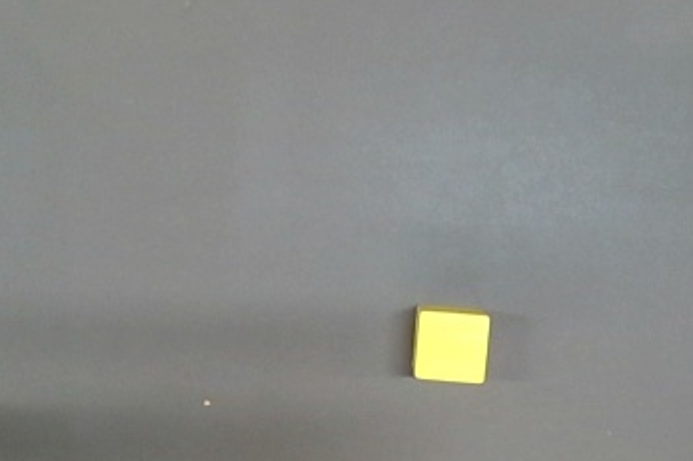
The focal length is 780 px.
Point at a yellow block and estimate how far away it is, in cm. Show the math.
Pixel: (452, 336)
Endpoints: (414, 342), (488, 347)
Size in the image = sqrt((488 - 414)^2 + (347 - 342)^2) = 74 px
Actual size: about 5.2 cm
Depth = focal length * actual size / size in the image = 780 * 5.2 / 74 = 54.8 cm
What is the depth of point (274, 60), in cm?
57.0
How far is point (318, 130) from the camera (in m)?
0.575
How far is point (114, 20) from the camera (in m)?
0.568
